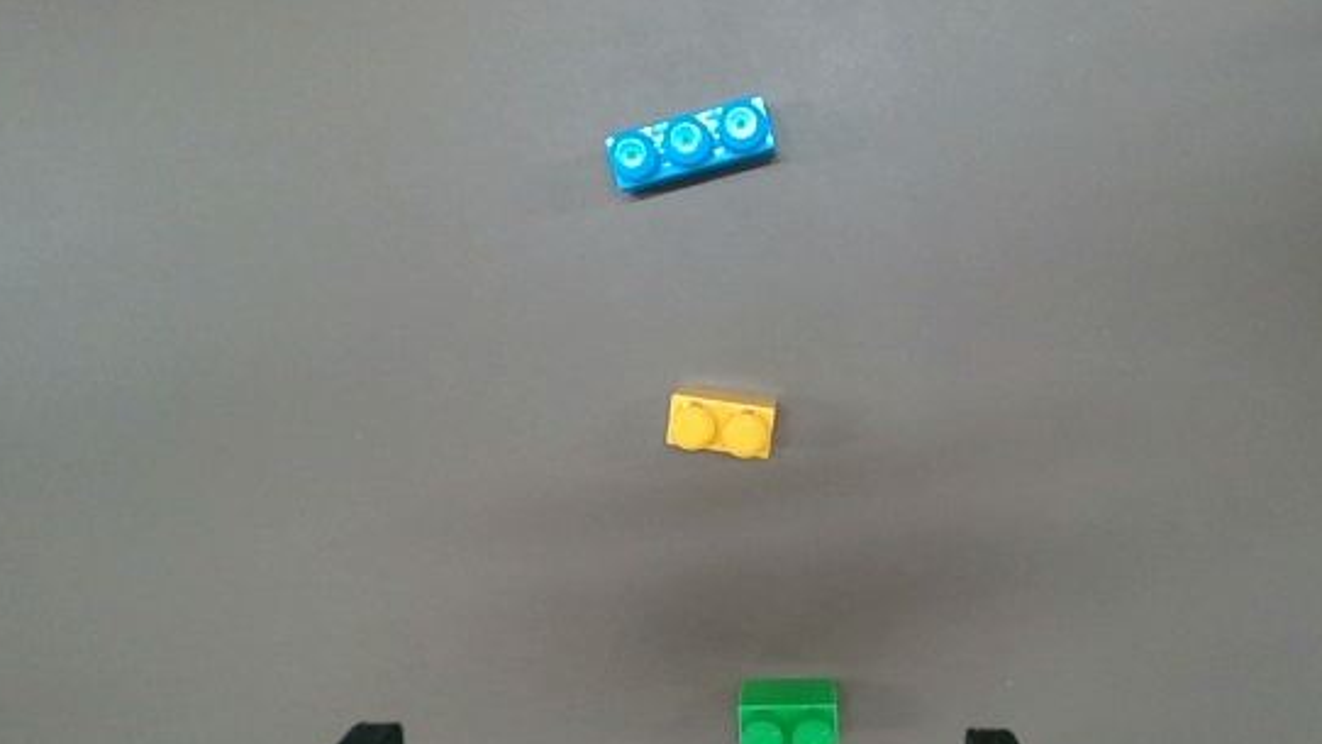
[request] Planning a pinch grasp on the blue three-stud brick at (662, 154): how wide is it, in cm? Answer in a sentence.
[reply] The physical width of the blue three-stud brick at (662, 154) comes out to 4 cm.
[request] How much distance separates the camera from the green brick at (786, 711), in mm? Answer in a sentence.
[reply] The range from the camera to the green brick at (786, 711) is 598 mm.
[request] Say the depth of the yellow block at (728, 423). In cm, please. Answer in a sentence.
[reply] Looking through the camera, the yellow block at (728, 423) is about 56 cm away.
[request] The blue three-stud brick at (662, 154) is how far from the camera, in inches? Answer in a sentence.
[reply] Relative to the camera, the blue three-stud brick at (662, 154) sits at a depth of 21 in.
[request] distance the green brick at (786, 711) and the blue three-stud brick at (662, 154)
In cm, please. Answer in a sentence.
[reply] Taking depth into account, the green brick at (786, 711) and the blue three-stud brick at (662, 154) are 35 cm apart.
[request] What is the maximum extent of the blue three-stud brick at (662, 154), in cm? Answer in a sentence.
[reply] End to end, the blue three-stud brick at (662, 154) spans about 9 cm.
